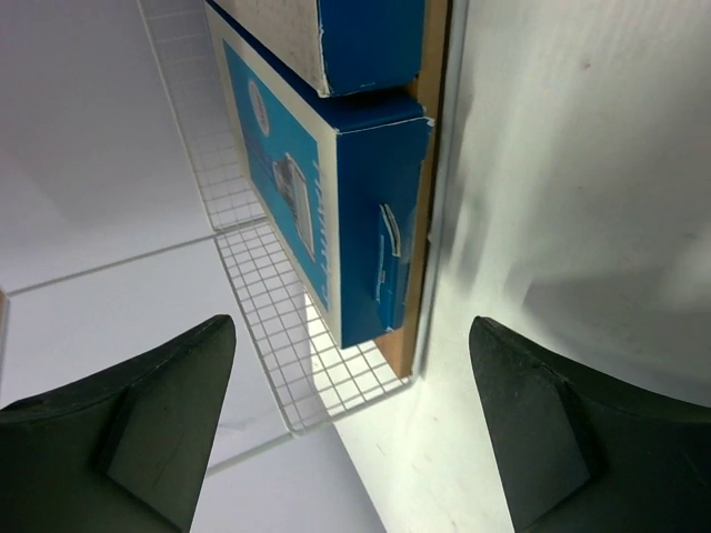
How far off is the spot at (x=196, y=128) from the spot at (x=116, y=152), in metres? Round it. They're about 0.06 m apart.
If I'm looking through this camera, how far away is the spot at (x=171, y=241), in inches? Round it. Maybe 15 in.
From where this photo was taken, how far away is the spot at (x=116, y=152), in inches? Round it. Maybe 12 in.
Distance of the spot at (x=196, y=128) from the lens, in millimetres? It's about 313 mm away.
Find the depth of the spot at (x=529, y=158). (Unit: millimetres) Its depth is about 126 mm.
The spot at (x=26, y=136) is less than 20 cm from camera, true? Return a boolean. False
